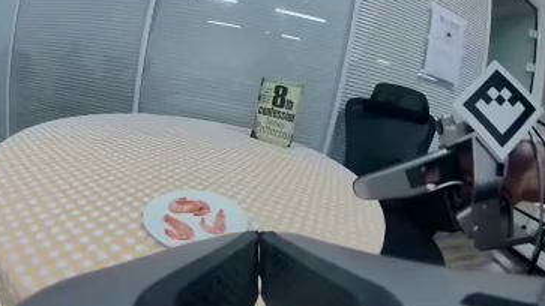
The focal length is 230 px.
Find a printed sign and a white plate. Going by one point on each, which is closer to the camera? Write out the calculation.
Printed sign: at (280, 99), depth: about 86.0 cm
White plate: at (236, 221), depth: about 33.4 cm
Comparison: 33.4 < 86.0
Closer to the camera: white plate
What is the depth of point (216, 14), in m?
1.129
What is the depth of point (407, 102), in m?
1.037
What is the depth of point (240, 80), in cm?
119.0
